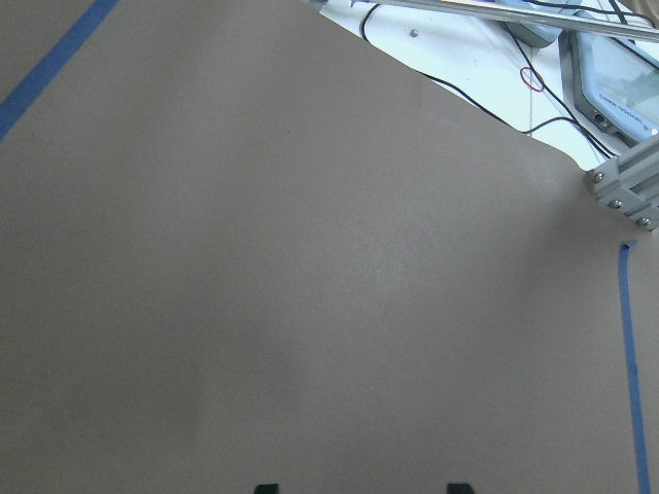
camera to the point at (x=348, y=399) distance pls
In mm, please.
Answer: 229 millimetres
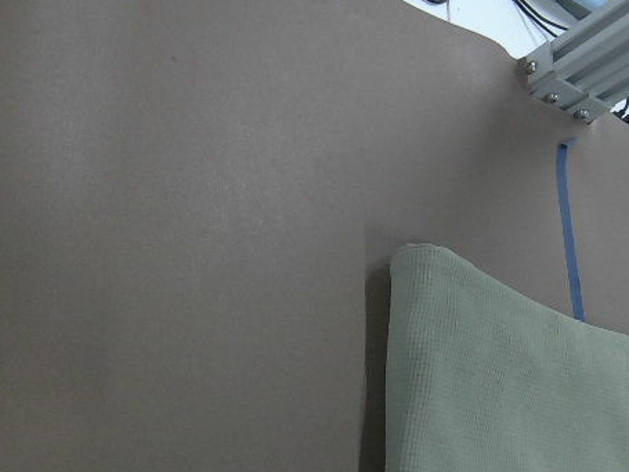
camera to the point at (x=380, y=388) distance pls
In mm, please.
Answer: 305 millimetres
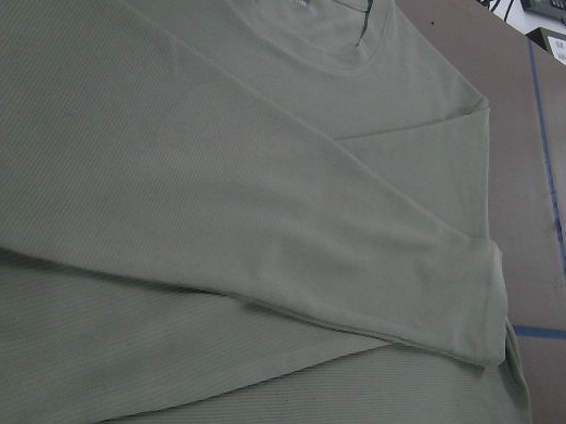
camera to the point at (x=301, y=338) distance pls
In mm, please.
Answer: 333 millimetres
